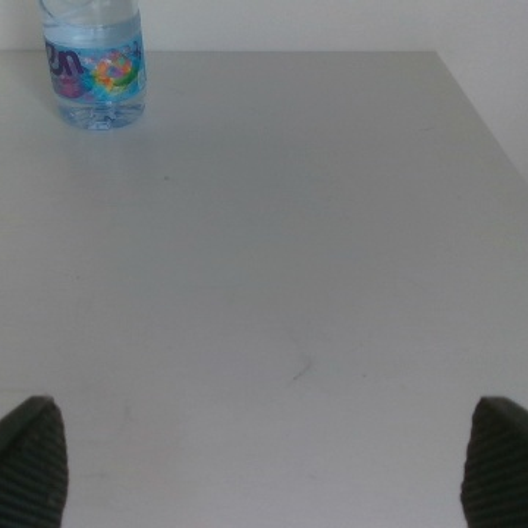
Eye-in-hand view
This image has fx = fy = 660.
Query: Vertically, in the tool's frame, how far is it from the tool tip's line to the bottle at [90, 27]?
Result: 69 mm up
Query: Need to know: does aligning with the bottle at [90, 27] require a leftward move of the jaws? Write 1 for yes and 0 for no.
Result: 1
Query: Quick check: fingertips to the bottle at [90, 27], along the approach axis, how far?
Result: 359 mm
